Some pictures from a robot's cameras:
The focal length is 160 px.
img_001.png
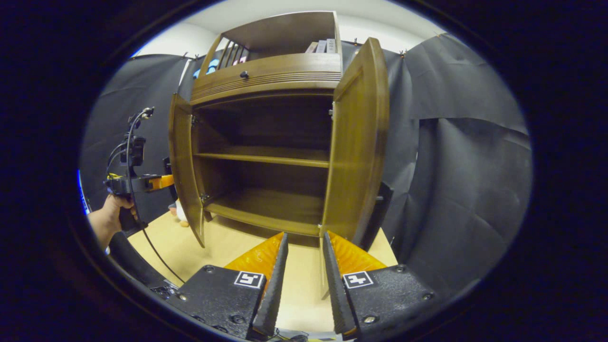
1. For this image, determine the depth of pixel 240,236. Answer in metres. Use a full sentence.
Seen from the camera, pixel 240,236 lies at a depth of 0.572 m.
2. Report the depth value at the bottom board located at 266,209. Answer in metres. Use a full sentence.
The z-distance from the camera to the bottom board located at 266,209 is 0.635 m.
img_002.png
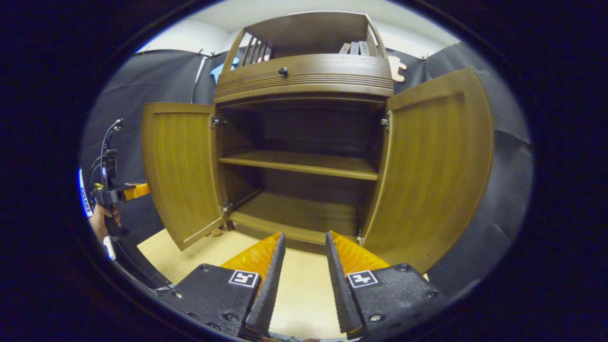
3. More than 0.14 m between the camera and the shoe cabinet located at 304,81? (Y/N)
Y
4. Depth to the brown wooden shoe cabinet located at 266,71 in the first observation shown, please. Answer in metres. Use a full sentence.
From the lens, the brown wooden shoe cabinet located at 266,71 in the first observation shown is about 0.338 m away.
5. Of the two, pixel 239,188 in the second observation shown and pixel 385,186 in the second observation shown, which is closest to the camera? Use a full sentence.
Between pixel 239,188 in the second observation shown and pixel 385,186 in the second observation shown, the lens is nearest to pixel 385,186 in the second observation shown.
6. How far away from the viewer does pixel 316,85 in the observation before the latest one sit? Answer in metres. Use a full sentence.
The distance between the lens and pixel 316,85 in the observation before the latest one is 0.332 m.
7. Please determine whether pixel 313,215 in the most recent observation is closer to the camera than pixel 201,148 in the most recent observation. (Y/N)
N
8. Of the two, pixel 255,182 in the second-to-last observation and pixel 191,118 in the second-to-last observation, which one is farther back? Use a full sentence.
Of pixel 255,182 in the second-to-last observation and pixel 191,118 in the second-to-last observation, the one farther from the camera is pixel 255,182 in the second-to-last observation.
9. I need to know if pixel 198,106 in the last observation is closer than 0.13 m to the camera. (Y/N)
N
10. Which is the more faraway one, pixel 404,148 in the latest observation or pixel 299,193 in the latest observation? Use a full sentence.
Of pixel 404,148 in the latest observation and pixel 299,193 in the latest observation, the more distant from the viewpoint is pixel 299,193 in the latest observation.
